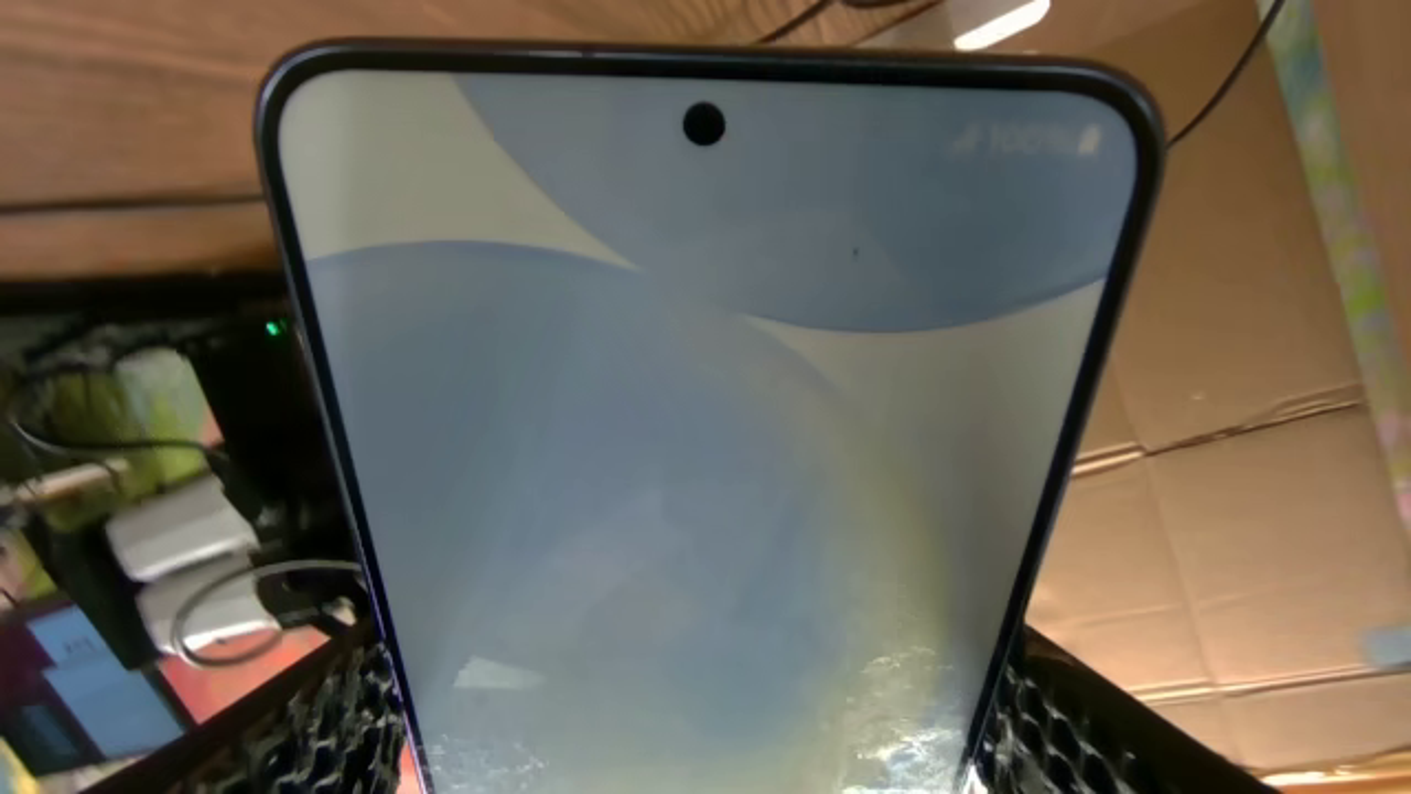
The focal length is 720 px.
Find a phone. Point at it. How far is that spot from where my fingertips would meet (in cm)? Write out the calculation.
Where the fingertips would meet: at (699, 652), depth ≈ 9.5 cm
Phone: at (708, 285), depth ≈ 6.2 cm
Ahead = object depth − fingertip depth = 6.2 − 9.5 = -3.3 cm
Right of the fingertips ≈ 0.1 cm
Down from the fingertips ≈ -4.3 cm
Straight-line distance = √(ahead² + right² + down²) = √((-3.3)² + 0.1² + (-4.3)²) = 5.4 cm
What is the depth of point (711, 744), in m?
0.09
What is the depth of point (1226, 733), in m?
0.86
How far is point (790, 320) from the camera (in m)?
0.06
